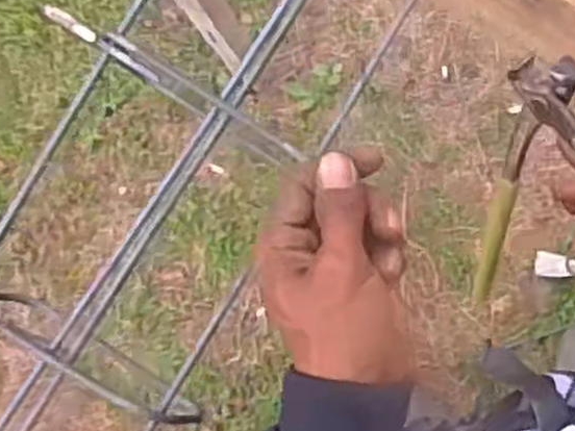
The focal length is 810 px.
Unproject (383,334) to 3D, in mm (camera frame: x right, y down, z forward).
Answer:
(47, 56, 386)

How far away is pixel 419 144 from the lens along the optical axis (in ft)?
4.444

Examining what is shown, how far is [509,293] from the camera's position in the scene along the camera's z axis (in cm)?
129.5

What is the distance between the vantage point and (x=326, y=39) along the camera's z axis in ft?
4.674

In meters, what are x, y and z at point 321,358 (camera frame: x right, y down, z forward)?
(0.018, 0.065, 0.378)

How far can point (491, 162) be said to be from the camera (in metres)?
1.355

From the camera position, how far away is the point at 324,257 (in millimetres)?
385

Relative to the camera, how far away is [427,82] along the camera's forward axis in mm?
1370

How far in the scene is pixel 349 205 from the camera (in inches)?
15.64

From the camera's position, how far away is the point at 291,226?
16.10 inches

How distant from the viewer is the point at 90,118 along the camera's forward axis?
148.6 centimetres

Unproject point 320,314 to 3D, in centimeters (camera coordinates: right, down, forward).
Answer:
(1.8, 4.5, 37.9)
